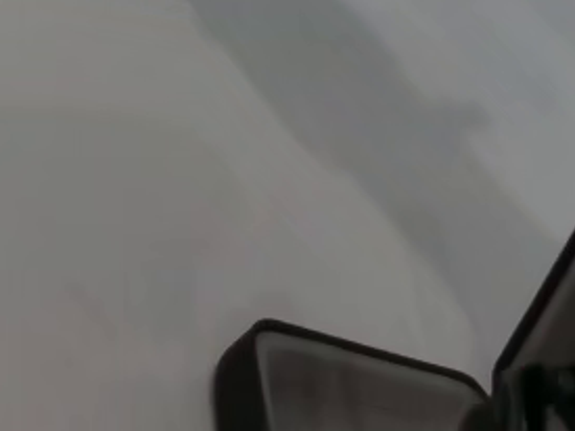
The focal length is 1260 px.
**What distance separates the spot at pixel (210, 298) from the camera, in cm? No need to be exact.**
The range from the camera to the spot at pixel (210, 298) is 26 cm.

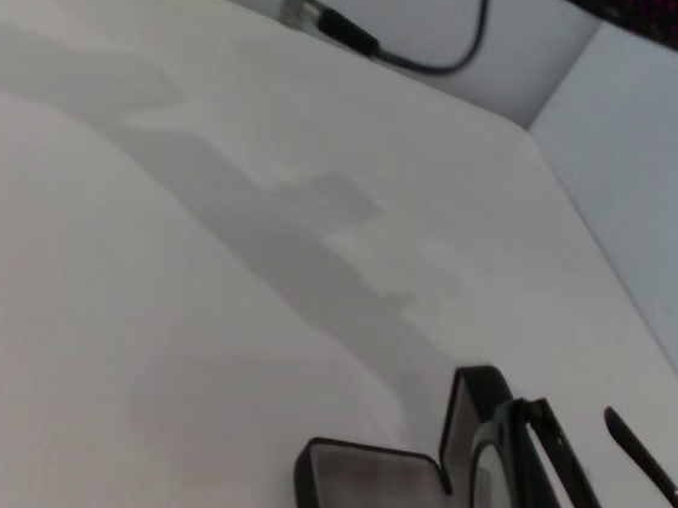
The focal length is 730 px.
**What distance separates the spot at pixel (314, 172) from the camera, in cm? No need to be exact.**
The range from the camera to the spot at pixel (314, 172) is 52 cm.

